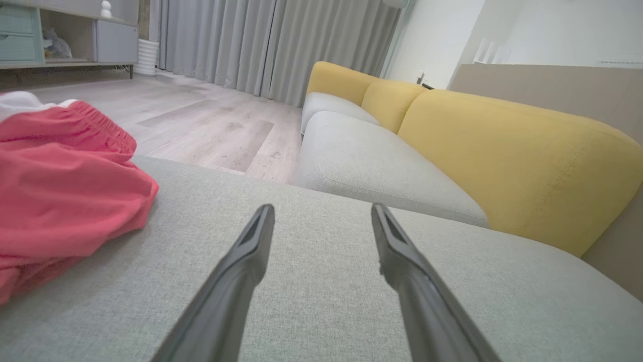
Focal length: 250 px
Query: Estimate the distance between the camera and point (352, 263). Use millimetres.
Result: 283 millimetres
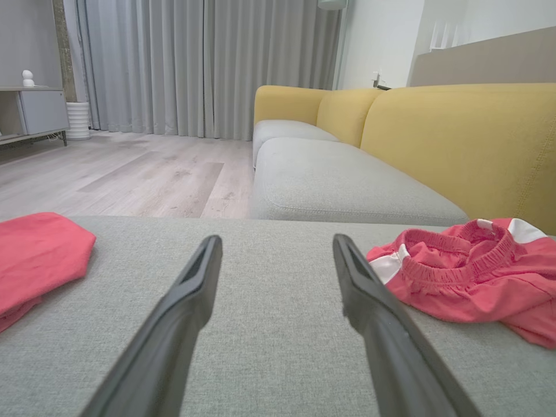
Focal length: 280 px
Query: Estimate the distance between the camera and point (276, 180). Use millimetres.
Result: 814 millimetres
